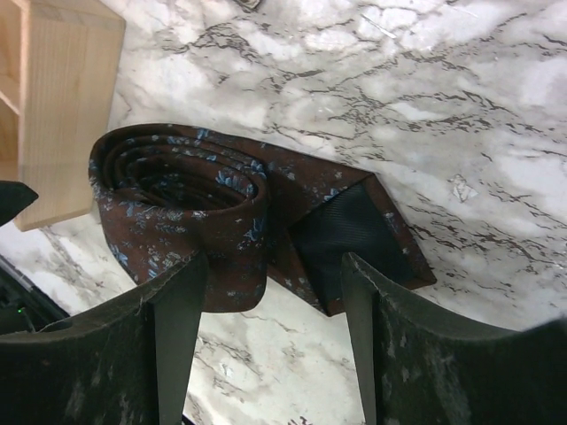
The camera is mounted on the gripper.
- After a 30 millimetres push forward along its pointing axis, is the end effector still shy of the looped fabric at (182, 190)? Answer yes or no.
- Yes
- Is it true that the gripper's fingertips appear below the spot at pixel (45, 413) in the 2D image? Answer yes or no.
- No.
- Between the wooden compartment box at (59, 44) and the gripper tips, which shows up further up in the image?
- In the image, the wooden compartment box at (59, 44) appears further up.
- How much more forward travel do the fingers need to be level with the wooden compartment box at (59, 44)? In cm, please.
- Roughly 11 centimetres.
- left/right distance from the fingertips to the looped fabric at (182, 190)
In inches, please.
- Just about 2 inches left.
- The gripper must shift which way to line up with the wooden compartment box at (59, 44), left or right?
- Left for the wooden compartment box at (59, 44).
